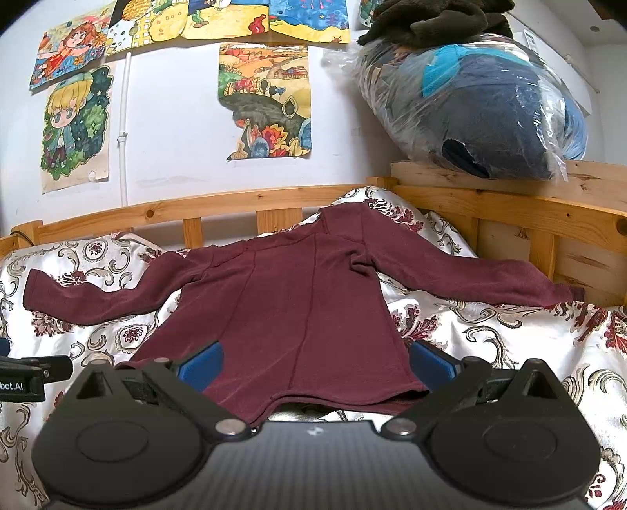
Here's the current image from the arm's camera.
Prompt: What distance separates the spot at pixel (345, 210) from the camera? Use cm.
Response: 61.6 cm

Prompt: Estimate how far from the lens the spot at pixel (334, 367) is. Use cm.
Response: 32.2 cm

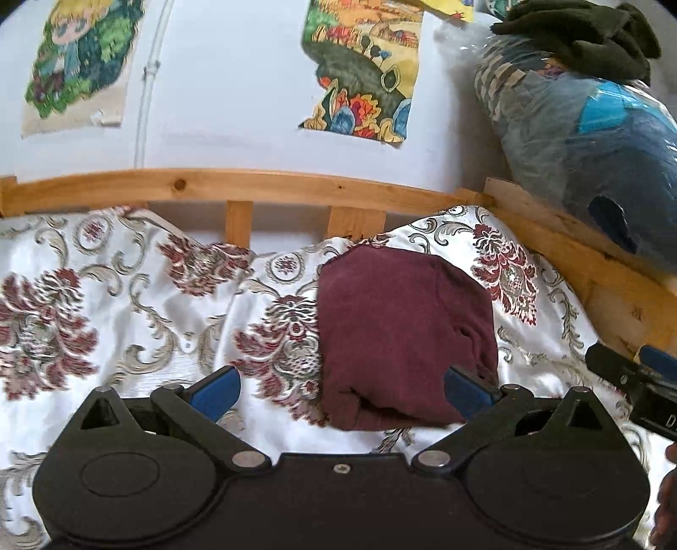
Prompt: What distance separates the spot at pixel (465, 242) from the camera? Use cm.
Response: 51.6 cm

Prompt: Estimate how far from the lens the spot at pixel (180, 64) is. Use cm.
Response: 40.5 cm

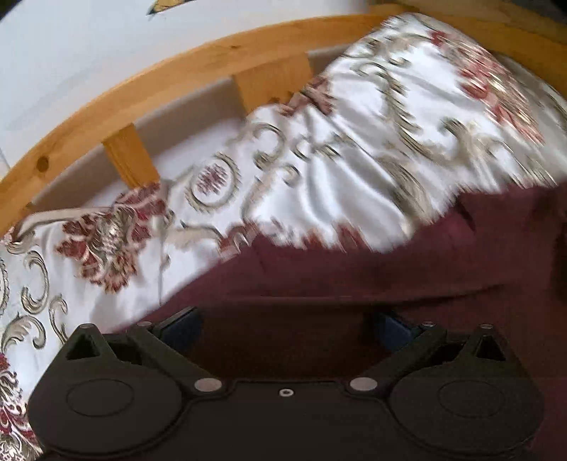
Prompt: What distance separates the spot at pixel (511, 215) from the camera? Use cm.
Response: 15.4 cm

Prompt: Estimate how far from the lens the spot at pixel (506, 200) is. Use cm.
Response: 15.8 cm

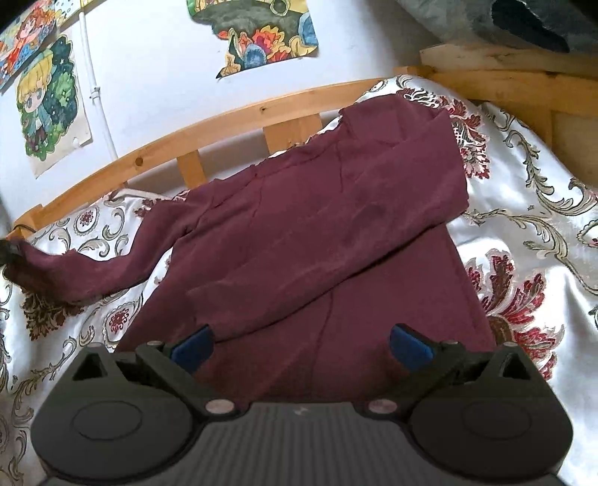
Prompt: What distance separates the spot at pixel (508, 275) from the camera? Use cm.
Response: 16.4 cm

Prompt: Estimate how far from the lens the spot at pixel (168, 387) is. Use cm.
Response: 6.3 cm

